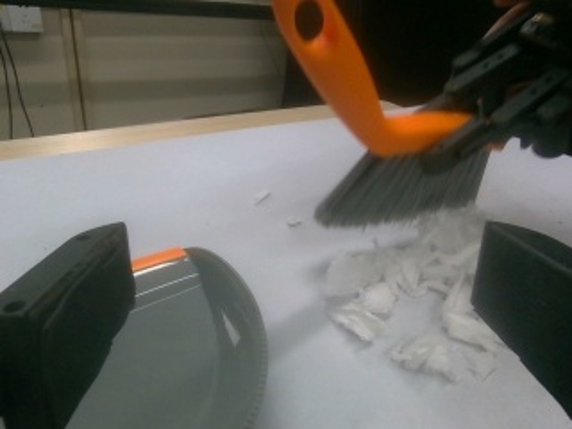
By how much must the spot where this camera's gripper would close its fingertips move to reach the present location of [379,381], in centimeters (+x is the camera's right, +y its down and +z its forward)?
(4.3, 7.8, 8.4)

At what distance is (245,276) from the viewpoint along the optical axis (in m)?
0.25

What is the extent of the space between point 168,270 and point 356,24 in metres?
1.43

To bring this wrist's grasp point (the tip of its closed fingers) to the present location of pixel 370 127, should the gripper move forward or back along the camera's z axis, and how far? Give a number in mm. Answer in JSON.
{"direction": "forward", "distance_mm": 92}

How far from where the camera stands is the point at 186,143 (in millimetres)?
407

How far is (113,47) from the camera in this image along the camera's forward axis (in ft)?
4.30

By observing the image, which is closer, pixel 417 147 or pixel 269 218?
pixel 417 147

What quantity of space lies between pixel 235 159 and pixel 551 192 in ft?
1.15

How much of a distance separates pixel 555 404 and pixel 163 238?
24.3 cm

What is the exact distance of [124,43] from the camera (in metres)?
1.33

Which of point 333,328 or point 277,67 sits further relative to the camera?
point 277,67

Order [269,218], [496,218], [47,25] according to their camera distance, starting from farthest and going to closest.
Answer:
[47,25], [496,218], [269,218]

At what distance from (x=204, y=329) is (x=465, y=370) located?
0.14m

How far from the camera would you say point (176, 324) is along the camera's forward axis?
203mm

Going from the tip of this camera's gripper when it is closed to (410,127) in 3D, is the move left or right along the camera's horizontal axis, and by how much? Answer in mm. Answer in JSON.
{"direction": "right", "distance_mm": 65}

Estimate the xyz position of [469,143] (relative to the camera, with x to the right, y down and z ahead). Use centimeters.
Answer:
(10.5, -4.1, 22.9)

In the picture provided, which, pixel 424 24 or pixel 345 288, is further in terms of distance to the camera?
pixel 424 24

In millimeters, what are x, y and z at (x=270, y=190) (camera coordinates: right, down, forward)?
(-14, -22, 346)

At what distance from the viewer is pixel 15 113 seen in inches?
46.71

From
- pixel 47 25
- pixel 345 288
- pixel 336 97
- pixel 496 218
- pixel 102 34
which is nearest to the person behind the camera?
pixel 336 97

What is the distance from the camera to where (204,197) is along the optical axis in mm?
319

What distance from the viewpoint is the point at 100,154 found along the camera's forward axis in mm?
358

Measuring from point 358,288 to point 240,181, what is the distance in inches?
6.06

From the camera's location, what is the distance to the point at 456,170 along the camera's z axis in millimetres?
268

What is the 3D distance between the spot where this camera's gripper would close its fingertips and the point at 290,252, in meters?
0.16

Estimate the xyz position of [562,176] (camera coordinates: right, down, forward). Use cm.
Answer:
(33.7, -4.7, 49.1)

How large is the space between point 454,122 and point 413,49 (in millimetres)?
1143
